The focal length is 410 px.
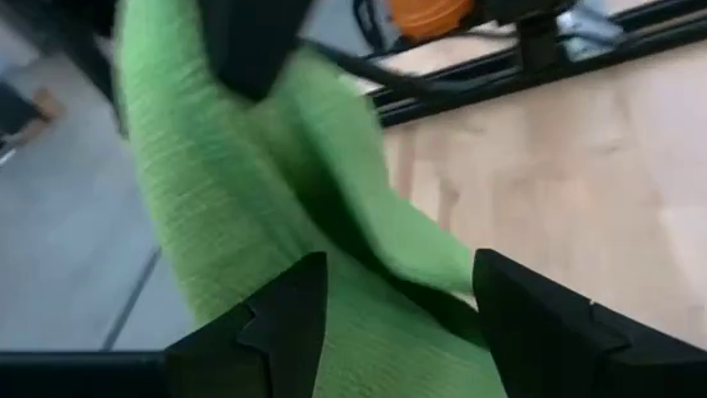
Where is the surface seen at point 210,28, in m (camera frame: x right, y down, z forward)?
(-0.028, -0.033, 0.080)

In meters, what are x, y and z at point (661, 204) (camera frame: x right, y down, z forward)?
(0.272, 0.005, 0.357)

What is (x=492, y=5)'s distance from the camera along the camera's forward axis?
44.9cm

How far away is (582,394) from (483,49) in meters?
0.616

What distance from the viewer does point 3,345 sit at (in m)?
2.411

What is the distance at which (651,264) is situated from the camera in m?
0.332

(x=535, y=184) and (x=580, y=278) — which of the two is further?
(x=535, y=184)

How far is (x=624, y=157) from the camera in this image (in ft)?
1.321

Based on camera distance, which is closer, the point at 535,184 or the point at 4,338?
the point at 535,184

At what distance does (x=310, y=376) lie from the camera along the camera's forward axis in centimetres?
8.5

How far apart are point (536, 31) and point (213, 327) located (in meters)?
0.523

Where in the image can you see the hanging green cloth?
[207, 194]

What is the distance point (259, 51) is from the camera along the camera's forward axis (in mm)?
80

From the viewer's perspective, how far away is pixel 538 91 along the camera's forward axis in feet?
1.687

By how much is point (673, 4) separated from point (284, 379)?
0.602 metres

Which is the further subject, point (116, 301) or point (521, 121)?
point (116, 301)

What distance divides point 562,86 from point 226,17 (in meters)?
0.520

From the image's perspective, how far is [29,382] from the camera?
36 millimetres
